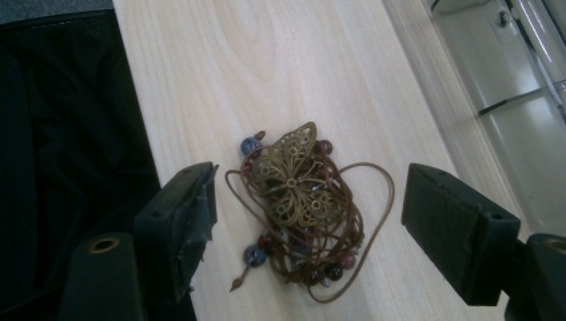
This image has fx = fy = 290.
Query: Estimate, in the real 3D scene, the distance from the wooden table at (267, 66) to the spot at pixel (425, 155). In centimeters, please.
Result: 9 cm
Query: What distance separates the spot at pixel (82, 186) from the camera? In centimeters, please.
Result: 21 cm
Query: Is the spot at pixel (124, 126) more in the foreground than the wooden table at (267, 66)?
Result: No
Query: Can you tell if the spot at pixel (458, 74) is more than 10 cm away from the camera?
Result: Yes
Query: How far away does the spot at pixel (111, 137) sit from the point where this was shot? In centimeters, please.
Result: 23 cm
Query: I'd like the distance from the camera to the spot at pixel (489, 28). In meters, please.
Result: 0.16 m
